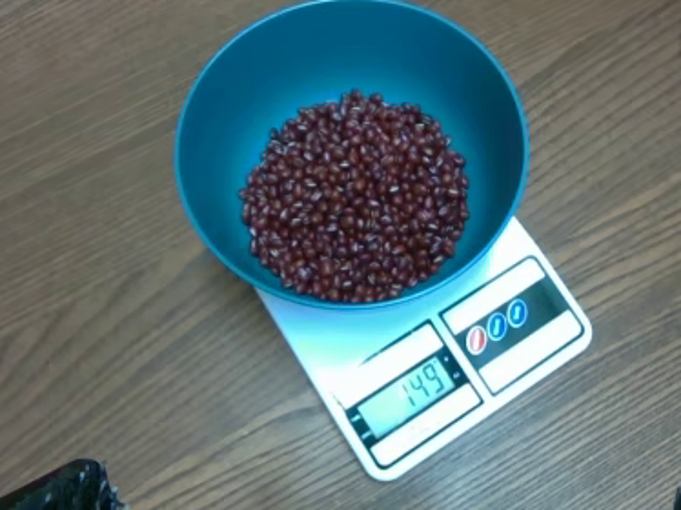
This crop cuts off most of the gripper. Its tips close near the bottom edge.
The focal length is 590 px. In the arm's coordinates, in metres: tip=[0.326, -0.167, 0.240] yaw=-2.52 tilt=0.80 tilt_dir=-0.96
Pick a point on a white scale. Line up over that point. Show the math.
White scale: pixel (417, 365)
Going straight down, the gripper lands at: (393, 498)
Offset right in the picture: about 0.013 m
Offset up in the picture: about 0.070 m
Picture right, in the arm's axes = (cos(yaw), sin(yaw)) = (cos(-2.52), sin(-2.52)) = (-0.813, -0.582)
Picture up, in the arm's axes = (-sin(yaw), cos(yaw)) = (0.582, -0.813)
Move = offset right * picture right + offset up * picture up = 0.013 * (-0.813, -0.582) + 0.070 * (0.582, -0.813) = (0.030, -0.064) m
New position = tip + move = (0.326, -0.167) + (0.030, -0.064) = (0.356, -0.231) m
Length of the move = sqrt(0.030^2 + (-0.064)^2) = 0.071 m
Lined up before the move (within 0.02 m)? 0.071 >= 0.02, so no
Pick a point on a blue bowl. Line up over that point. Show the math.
Blue bowl: pixel (332, 46)
Going straight down, the gripper lands at: (393, 498)
Offset right in the picture: about -0.037 m
Offset up in the picture: about 0.235 m
Picture right, in the arm's axes = (cos(yaw), sin(yaw)) = (cos(-2.52), sin(-2.52)) = (-0.813, -0.582)
Picture up, in the arm's axes = (-sin(yaw), cos(yaw)) = (0.582, -0.813)
Move = offset right * picture right + offset up * picture up = -0.037 * (-0.813, -0.582) + 0.235 * (0.582, -0.813) = (0.167, -0.170) m
New position = tip + move = (0.326, -0.167) + (0.167, -0.170) = (0.493, -0.337) m
Length of the move = sqrt(0.167^2 + (-0.170)^2) = 0.238 m
Lined up before the move (within 0.02 m)? 0.238 >= 0.02, so no
